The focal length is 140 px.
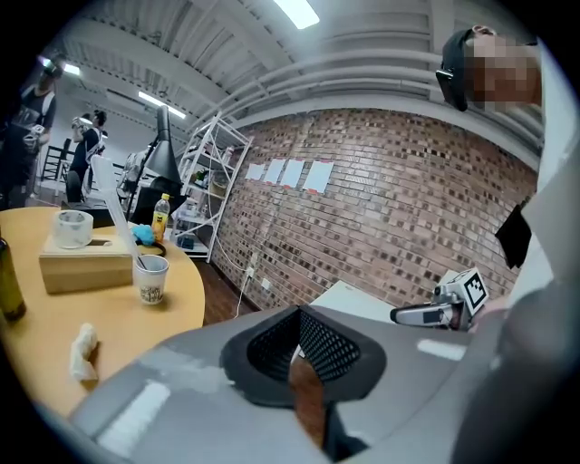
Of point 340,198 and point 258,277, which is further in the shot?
point 258,277

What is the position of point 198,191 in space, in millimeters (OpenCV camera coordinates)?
(-2023, -943, 2428)

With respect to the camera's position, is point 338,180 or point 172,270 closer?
point 172,270

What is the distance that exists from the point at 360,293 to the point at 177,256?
3.348 feet

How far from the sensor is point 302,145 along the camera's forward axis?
130.2 cm

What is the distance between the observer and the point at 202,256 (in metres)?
1.85

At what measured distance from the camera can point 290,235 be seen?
4.058 ft

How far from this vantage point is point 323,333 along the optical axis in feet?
0.25

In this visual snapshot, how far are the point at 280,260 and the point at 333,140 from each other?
125.1 cm

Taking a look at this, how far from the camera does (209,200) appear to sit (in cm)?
209.8

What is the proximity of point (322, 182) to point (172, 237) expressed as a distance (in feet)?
6.50

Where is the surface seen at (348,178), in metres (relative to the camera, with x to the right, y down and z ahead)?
(0.432, -0.480, 1.025)

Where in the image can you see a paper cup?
[149, 279]

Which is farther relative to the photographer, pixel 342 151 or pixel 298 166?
pixel 298 166

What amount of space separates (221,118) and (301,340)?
3730mm

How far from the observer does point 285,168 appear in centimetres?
136.7

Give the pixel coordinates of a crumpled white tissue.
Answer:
[84,352]

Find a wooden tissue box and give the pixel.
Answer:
(86, 263)

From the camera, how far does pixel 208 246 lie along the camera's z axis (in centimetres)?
195.6

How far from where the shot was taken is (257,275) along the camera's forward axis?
1.38 metres
